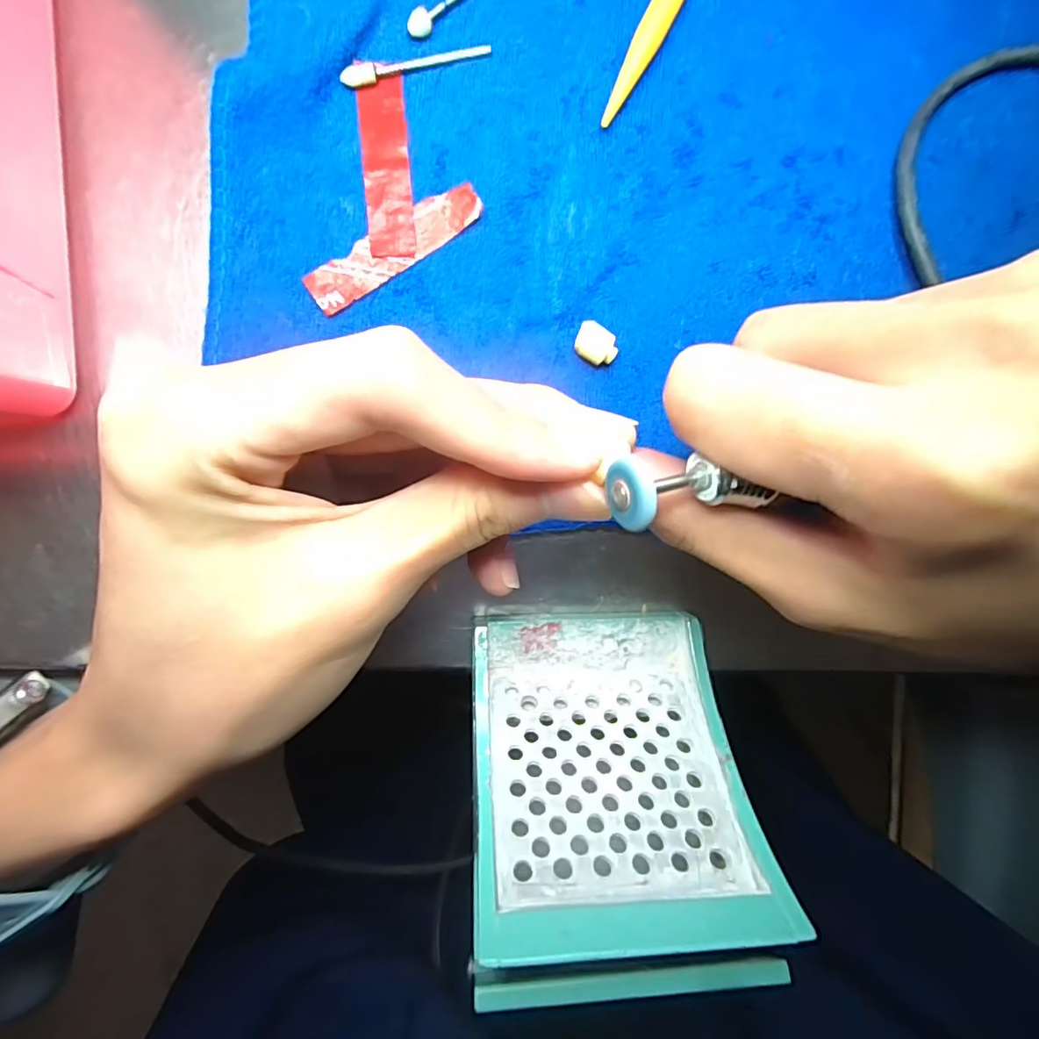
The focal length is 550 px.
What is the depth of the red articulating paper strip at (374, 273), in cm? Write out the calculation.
Opposite edges: (313, 300), (476, 195)
Physical span ≈ 6.0 cm
Span in the image = √((476 - 313)² + (300 - 195)²) = 194 px
Distance from the camera = focal length · physical span / span in the image = 550 · 6.0 / 194 = 17.0 cm
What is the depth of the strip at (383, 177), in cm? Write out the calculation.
Opposite edges: (379, 80), (395, 258)
Physical span ≈ 5.5 cm
Span in the image = √((395 - 379)² + (258 - 80)²) = 179 px
Distance from the camera = focal length · physical span / span in the image = 550 · 5.5 / 179 = 16.9 cm
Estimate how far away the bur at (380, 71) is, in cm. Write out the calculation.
Opposite edges: (340, 83), (489, 45)
Physical span ≈ 4.7 cm
Span in the image = √((489 - 340)² + (83 - 45)²) = 154 px
Distance from the camera = focal length · physical span / span in the image = 550 · 4.7 / 154 = 16.8 cm
